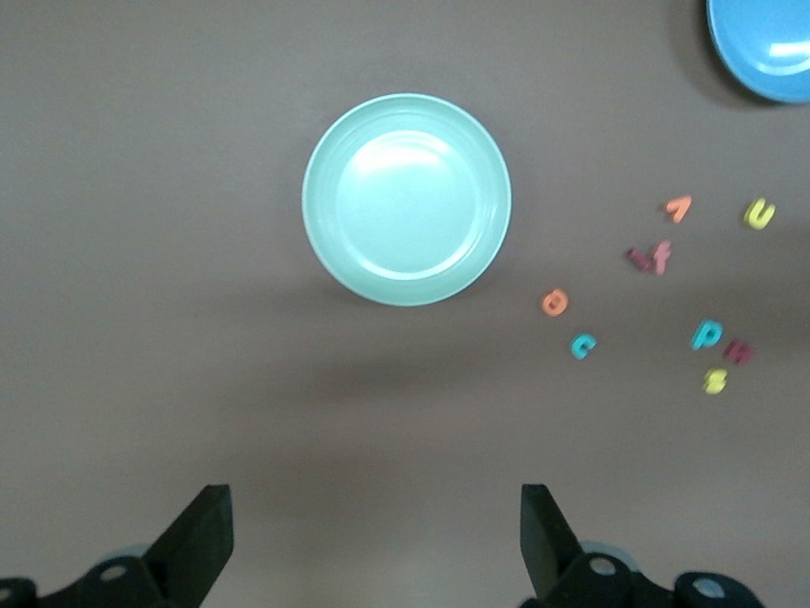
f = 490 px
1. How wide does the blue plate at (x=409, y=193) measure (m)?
0.198 metres
